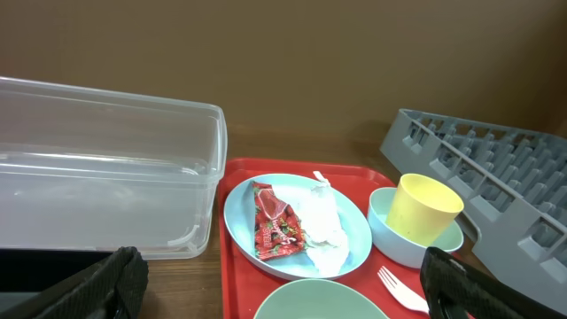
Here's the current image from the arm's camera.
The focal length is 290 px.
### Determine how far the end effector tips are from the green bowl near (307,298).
Estimated at 183 mm.

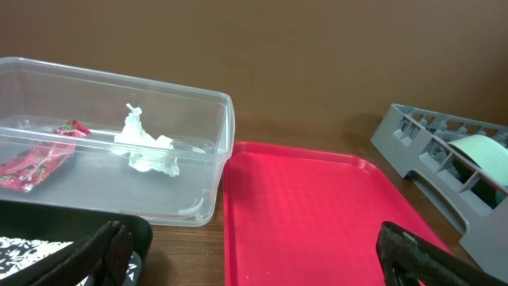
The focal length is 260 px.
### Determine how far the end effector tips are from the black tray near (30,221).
Estimated at 258 mm.

